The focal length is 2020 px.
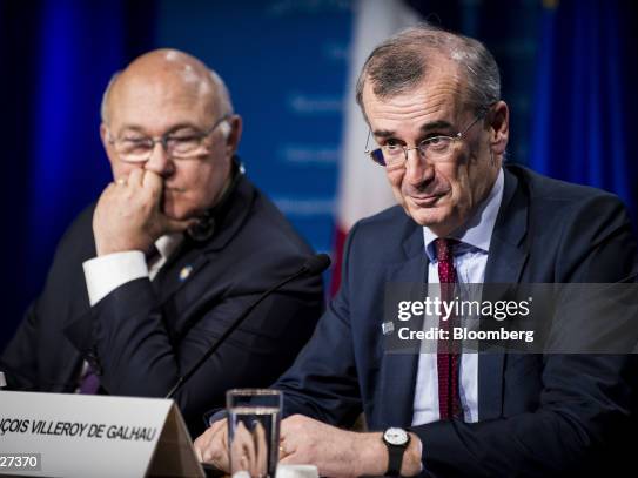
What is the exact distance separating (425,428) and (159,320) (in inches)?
62.3

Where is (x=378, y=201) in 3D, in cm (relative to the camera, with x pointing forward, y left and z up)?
(878, -26, 16)

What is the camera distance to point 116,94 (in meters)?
6.02

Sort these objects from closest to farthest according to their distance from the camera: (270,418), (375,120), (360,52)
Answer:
1. (270,418)
2. (375,120)
3. (360,52)

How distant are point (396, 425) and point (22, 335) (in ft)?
7.62

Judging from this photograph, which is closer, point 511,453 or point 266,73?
point 511,453

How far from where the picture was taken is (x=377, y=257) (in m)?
4.98

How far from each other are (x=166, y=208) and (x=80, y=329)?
64cm

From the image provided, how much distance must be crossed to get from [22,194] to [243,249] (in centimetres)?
413

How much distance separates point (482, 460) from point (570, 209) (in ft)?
2.86

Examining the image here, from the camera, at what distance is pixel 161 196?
19.5ft

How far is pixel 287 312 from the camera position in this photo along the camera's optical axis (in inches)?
221

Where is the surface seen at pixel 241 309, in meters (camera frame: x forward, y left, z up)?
(5.59, 0.22, -0.20)

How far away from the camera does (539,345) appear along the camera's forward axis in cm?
431

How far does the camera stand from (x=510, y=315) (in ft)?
14.5

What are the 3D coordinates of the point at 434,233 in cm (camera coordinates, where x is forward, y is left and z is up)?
(473, -27, 1)

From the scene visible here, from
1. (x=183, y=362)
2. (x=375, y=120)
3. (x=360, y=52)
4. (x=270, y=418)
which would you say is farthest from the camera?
(x=360, y=52)

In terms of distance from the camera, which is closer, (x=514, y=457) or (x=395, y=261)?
(x=514, y=457)

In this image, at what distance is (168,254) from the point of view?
604 centimetres

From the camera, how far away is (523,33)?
29.3 ft

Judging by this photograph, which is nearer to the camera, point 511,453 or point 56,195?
point 511,453

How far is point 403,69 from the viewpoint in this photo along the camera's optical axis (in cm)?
452

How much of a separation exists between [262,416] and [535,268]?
1.47m
